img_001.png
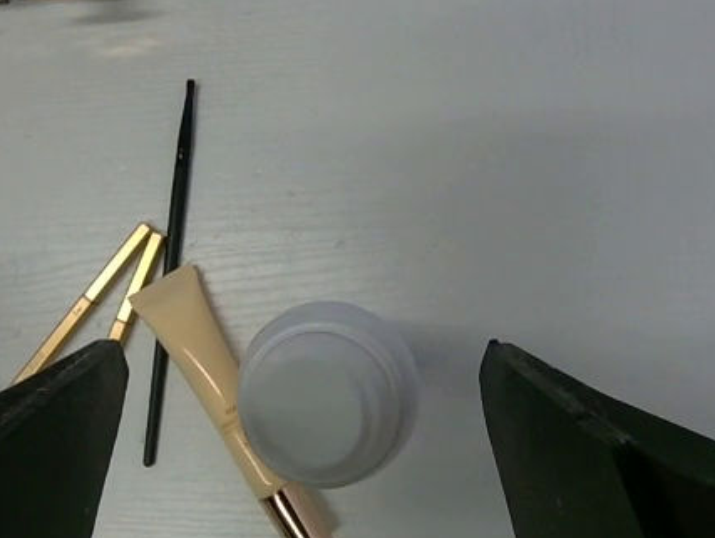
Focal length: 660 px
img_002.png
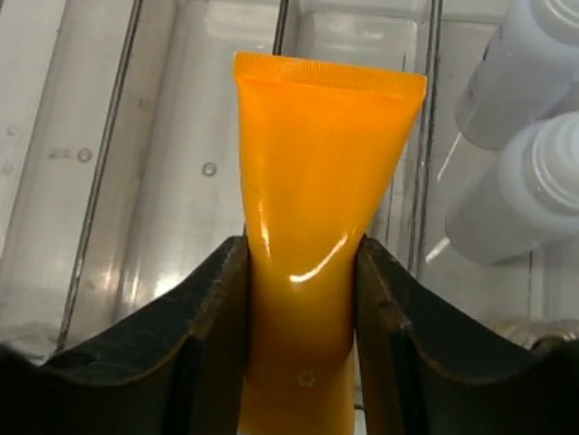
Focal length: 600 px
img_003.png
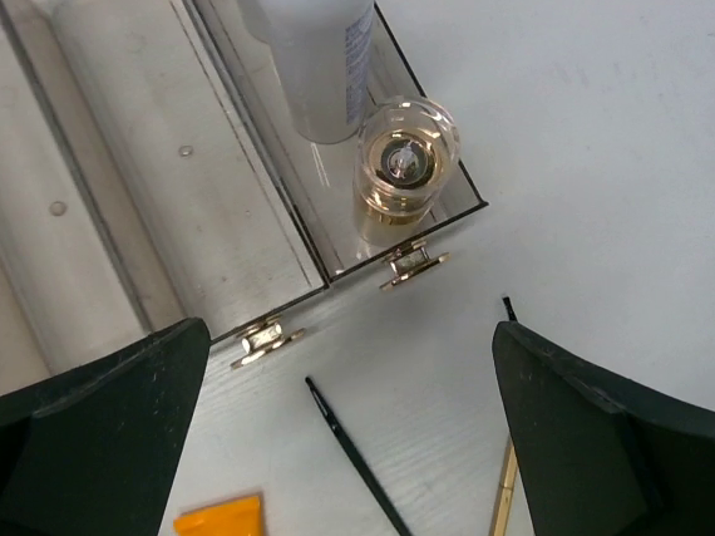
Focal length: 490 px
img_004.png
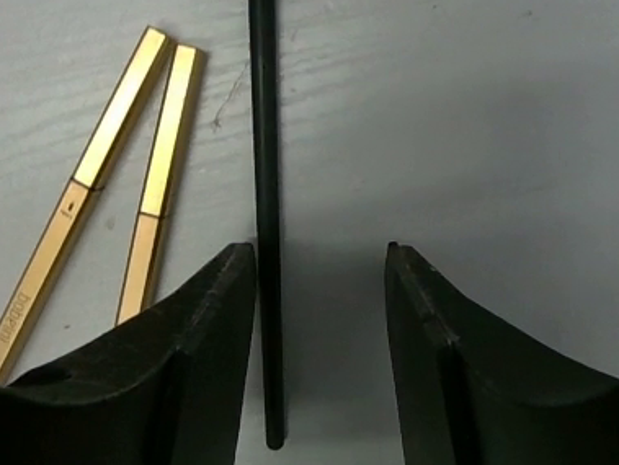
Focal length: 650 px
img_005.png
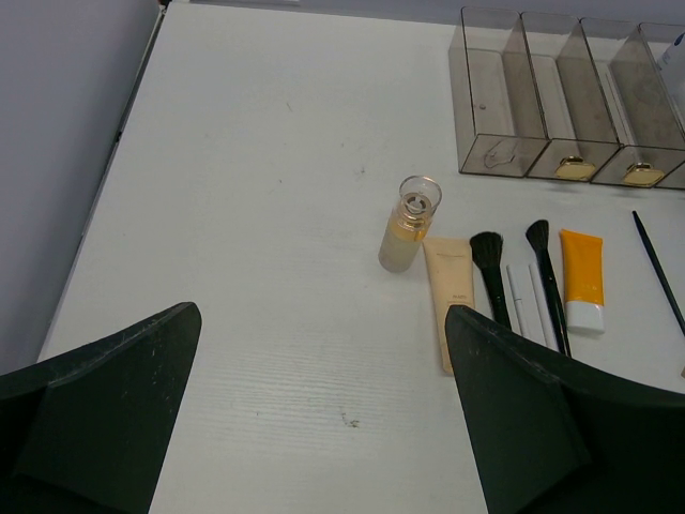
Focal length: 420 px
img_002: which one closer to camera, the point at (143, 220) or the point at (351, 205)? point at (351, 205)
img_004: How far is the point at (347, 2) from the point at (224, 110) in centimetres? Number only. 4
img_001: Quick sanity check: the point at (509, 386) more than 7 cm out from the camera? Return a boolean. True
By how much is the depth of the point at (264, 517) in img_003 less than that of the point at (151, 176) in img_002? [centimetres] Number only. 9
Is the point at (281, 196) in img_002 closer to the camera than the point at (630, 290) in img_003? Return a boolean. True
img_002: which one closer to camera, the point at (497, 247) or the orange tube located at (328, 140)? orange tube located at (328, 140)
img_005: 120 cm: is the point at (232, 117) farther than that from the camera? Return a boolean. False
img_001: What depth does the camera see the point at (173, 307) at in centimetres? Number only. 26
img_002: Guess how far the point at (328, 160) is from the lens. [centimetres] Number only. 12
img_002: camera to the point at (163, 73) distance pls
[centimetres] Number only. 37
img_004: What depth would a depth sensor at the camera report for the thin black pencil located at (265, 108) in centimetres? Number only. 15
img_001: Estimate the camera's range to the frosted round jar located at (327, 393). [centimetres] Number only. 12
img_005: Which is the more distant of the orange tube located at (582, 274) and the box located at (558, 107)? box
